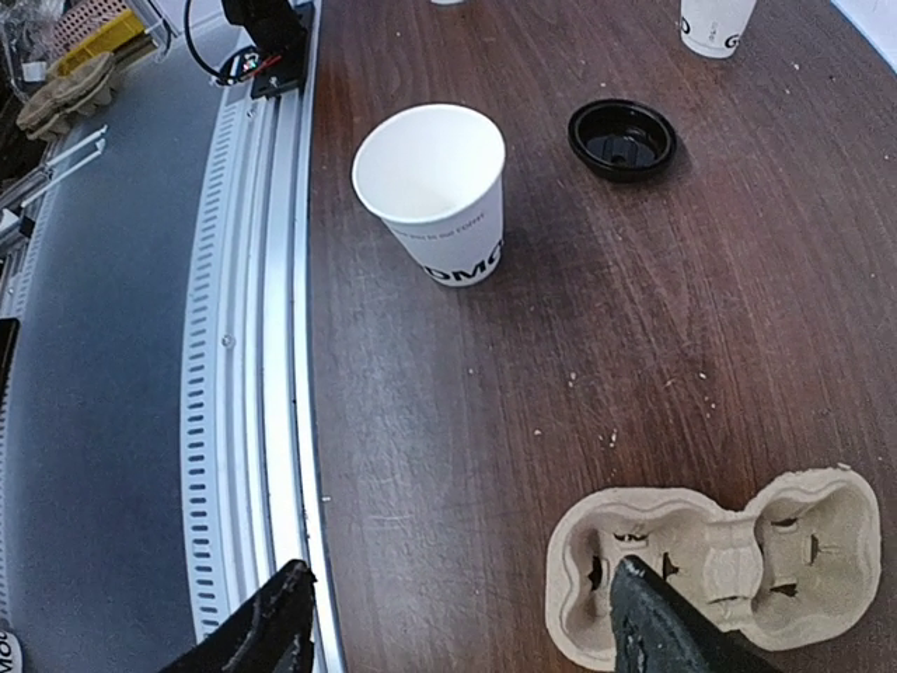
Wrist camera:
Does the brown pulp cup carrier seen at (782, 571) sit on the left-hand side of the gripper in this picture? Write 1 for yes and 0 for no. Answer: 0
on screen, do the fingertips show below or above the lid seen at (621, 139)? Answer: below
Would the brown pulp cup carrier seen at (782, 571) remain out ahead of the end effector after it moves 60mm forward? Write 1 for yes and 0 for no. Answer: 1
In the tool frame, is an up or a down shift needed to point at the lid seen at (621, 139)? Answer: up
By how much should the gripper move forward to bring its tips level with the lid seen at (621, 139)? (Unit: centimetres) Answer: 33.5
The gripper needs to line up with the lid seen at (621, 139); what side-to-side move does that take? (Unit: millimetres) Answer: right: 137
